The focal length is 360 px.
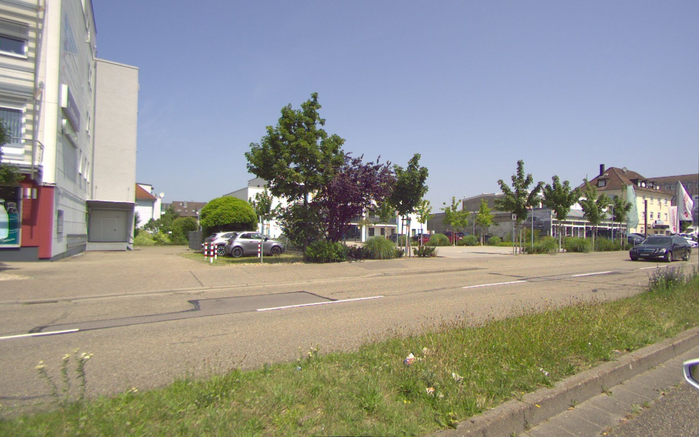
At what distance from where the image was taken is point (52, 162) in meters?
15.2

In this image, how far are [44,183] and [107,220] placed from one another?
15.9 m

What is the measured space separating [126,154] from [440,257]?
26.5 m

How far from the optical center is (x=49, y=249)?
15.2 meters

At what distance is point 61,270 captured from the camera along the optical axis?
1178 cm

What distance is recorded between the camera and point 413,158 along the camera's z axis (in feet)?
60.7

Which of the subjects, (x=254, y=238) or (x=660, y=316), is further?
(x=254, y=238)

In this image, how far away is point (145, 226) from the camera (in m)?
51.3

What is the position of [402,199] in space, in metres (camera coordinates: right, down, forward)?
(2.65, -1.07, 18.81)

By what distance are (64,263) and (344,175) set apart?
11126 mm

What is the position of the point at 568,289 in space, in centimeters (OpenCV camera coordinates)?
(587, 178, 974)

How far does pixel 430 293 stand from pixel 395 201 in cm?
1024

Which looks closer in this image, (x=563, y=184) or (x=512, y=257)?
(x=512, y=257)

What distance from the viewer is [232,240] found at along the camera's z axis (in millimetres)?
20930

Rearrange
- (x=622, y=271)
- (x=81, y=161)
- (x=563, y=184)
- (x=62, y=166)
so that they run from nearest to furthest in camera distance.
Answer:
(x=622, y=271) < (x=62, y=166) < (x=81, y=161) < (x=563, y=184)

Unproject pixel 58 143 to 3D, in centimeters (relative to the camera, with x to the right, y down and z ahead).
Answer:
(-1354, -345, 1654)

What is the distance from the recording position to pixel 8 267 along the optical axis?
468 inches

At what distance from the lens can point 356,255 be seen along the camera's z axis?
58.2 ft

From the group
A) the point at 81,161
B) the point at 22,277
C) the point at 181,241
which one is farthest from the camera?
the point at 181,241

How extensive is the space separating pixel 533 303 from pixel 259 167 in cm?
1221

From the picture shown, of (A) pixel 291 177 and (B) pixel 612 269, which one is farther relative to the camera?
(B) pixel 612 269

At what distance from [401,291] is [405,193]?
31.6ft

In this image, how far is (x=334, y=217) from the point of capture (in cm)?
1667
